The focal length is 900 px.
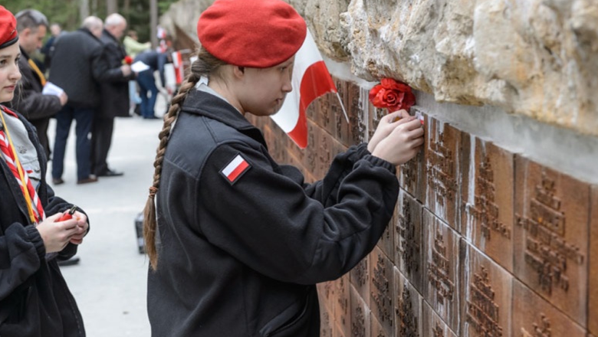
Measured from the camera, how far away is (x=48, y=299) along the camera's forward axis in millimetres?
3175

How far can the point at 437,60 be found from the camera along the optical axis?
2.12m

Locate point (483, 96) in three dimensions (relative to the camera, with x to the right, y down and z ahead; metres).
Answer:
(0.39, -0.15, 1.89)

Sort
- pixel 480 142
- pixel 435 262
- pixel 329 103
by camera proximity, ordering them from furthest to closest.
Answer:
pixel 329 103 → pixel 435 262 → pixel 480 142

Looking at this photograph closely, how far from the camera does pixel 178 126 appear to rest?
2488mm

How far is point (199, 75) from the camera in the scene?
8.45 feet

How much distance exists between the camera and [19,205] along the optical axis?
3039mm

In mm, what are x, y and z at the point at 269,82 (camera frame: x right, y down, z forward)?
(-82, -240, 2490)

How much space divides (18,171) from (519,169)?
1.93 meters

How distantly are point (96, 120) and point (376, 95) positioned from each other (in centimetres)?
789

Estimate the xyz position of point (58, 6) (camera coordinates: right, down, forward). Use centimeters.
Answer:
(-888, -599, 3285)

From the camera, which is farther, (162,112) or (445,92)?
(162,112)

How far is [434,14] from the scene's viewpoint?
2189 mm

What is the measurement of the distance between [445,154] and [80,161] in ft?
26.6

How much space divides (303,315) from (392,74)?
29.6 inches

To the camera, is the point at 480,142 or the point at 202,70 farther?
the point at 202,70

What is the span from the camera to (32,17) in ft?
25.7

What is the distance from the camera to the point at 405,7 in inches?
96.0

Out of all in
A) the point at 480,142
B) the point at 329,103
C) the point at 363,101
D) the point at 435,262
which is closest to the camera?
the point at 480,142

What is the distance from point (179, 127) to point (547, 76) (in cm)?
117

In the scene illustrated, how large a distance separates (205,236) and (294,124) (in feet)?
3.80

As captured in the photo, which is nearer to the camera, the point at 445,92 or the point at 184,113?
the point at 445,92

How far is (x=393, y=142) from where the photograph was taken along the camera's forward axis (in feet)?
8.04
